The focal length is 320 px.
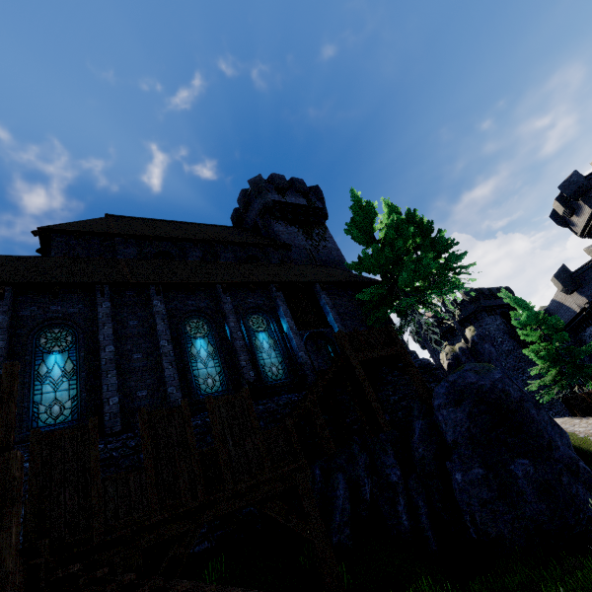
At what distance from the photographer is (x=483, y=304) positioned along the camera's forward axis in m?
41.0

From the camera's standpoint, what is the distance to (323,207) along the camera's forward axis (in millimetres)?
30321

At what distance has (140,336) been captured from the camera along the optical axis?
12.5 metres

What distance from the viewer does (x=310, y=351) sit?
88.0 ft

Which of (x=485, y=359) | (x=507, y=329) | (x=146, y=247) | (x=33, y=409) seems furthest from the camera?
(x=507, y=329)

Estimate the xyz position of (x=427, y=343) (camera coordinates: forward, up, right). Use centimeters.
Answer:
(1552, -233, 645)

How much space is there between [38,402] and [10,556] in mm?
8575

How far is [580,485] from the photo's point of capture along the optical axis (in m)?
11.0

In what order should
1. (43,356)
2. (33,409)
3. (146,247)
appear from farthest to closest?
(146,247)
(43,356)
(33,409)

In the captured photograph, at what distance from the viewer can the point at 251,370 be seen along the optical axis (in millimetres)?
13229

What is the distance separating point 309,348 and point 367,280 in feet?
28.6

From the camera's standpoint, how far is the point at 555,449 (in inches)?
456

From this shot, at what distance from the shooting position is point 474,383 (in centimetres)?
1230

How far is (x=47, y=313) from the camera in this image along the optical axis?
11470 mm

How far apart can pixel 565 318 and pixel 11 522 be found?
1636 inches

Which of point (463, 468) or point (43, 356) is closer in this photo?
point (43, 356)

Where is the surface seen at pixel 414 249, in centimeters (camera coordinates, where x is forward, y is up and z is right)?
(2324, 344, 868)

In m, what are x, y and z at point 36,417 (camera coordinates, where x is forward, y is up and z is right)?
(9.55, -3.74, -8.00)

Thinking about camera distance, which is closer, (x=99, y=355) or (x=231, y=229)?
(x=99, y=355)

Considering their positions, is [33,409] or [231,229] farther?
[231,229]

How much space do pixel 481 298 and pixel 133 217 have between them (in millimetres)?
41337

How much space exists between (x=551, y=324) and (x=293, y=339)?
21.3 metres

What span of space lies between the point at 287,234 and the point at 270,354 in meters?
14.0
